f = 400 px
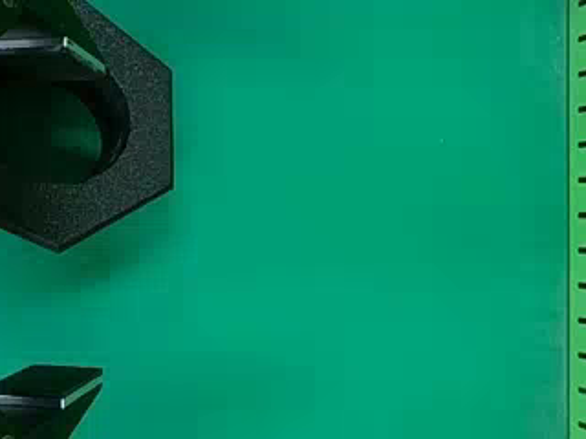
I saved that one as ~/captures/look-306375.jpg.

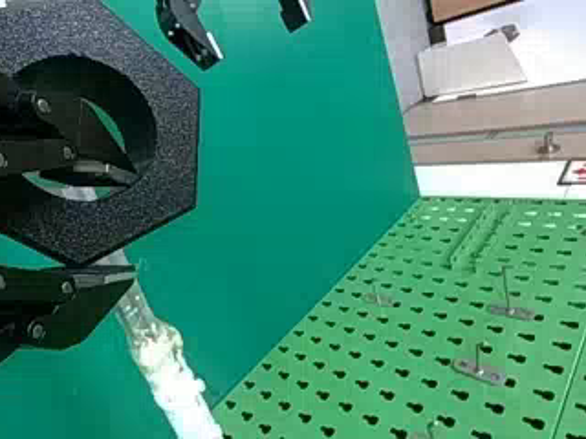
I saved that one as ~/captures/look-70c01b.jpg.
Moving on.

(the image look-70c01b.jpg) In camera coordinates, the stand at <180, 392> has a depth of 34 cm.
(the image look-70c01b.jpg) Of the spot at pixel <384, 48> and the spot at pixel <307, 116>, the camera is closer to the spot at pixel <307, 116>.
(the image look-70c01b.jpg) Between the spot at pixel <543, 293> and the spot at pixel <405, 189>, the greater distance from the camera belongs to the spot at pixel <405, 189>.
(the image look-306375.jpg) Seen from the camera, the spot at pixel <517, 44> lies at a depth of 55 cm.
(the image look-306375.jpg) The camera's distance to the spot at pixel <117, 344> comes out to 46 cm.
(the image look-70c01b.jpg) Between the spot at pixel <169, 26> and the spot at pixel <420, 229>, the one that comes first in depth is the spot at pixel <169, 26>.
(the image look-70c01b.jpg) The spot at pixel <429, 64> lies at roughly 254 cm from the camera.
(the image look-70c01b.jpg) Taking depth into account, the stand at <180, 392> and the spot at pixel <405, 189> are 94 cm apart.
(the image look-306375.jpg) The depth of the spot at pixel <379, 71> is 51 cm.
